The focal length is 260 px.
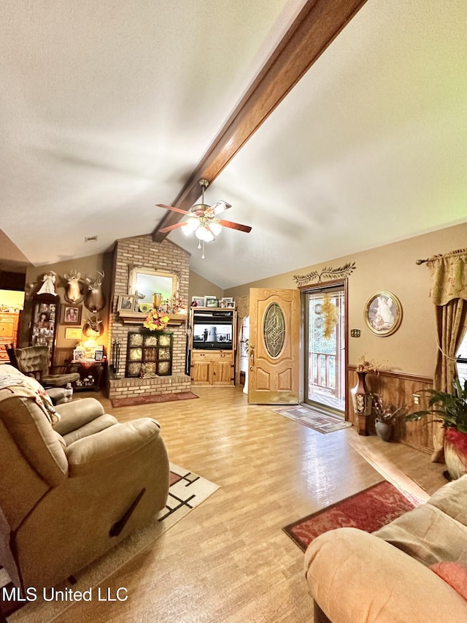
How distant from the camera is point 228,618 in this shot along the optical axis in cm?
119

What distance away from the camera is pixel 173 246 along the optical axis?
19.8 ft

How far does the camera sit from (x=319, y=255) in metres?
4.32

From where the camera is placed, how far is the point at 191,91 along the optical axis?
1.90 m

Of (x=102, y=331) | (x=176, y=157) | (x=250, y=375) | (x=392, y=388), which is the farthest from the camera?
(x=102, y=331)

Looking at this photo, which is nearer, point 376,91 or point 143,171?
point 376,91

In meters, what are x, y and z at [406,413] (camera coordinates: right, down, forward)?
(2.14, 1.26, 3.18)

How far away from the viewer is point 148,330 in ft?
18.5

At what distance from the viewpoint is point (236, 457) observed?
2662mm

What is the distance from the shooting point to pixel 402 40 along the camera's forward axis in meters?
1.52

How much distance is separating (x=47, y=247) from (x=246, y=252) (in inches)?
141

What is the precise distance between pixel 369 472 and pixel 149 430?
2188mm

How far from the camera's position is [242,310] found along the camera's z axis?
646cm

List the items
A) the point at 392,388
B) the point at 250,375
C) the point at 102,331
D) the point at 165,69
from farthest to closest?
the point at 102,331, the point at 250,375, the point at 392,388, the point at 165,69

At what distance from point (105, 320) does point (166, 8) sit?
17.8ft

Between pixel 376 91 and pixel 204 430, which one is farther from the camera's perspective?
pixel 204 430

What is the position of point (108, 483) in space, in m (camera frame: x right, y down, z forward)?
(-0.70, 0.96, 1.43)

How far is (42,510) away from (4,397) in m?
0.58

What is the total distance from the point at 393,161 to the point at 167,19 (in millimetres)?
2076

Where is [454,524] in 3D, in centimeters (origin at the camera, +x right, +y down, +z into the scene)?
(103, 99, 119)

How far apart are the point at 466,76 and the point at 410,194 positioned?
1.12m

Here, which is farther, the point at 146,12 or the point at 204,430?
the point at 204,430

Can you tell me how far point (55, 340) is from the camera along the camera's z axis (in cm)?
530
